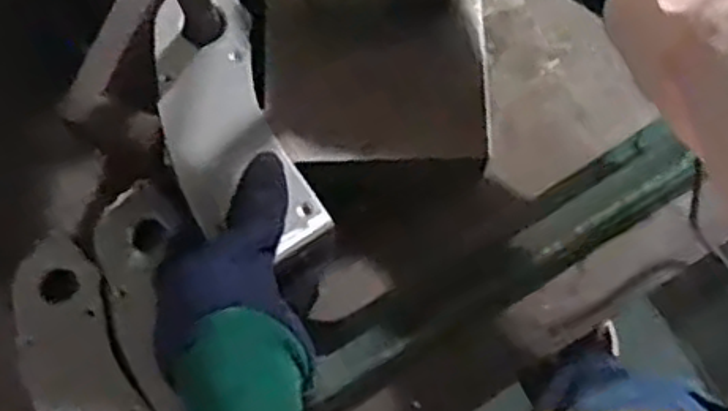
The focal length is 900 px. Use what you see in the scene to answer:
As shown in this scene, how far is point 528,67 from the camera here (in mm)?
600

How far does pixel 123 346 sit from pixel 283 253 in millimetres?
149

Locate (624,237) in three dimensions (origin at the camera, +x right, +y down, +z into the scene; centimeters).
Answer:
(18.0, 2.2, 62.4)

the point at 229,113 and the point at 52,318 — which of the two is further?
the point at 52,318

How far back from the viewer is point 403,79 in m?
0.516

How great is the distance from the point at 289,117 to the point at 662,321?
1.005 metres

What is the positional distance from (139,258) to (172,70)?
5.13 inches

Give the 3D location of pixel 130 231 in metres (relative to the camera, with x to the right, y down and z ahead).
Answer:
(-0.149, 0.016, 0.571)

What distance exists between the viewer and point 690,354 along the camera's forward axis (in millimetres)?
1345

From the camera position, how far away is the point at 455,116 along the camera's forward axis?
0.511 metres

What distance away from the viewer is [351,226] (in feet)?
1.830

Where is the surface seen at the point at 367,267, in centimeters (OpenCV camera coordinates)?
(0.2, 3.8, 55.9)

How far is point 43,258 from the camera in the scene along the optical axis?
1.906 feet

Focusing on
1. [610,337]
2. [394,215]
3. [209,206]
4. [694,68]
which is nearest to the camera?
[694,68]

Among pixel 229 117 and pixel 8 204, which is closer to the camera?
pixel 229 117

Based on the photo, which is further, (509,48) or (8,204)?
(8,204)

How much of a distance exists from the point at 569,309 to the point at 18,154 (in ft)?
1.388

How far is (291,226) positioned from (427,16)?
0.147 metres

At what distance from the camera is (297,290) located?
0.551 meters

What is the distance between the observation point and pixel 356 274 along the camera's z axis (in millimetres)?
558

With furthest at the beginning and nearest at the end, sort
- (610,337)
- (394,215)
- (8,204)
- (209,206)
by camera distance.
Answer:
(610,337)
(8,204)
(394,215)
(209,206)

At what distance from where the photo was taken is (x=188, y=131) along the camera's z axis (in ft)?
1.629

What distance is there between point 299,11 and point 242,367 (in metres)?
0.212
